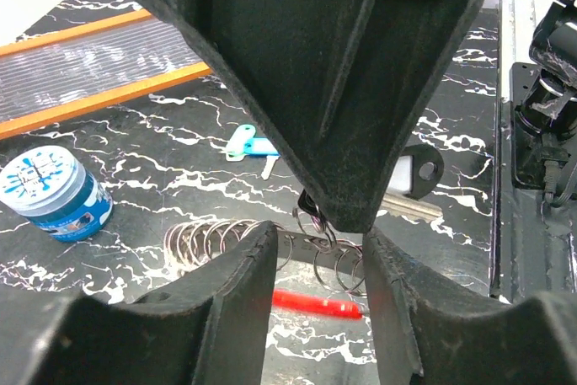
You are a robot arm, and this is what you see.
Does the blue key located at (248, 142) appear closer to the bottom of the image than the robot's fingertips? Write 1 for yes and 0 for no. 0
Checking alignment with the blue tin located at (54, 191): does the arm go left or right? left
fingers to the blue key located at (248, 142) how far approximately 27.9 centimetres
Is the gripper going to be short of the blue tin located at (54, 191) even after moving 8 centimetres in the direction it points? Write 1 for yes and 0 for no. 1
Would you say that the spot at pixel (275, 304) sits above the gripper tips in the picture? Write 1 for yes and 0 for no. 0
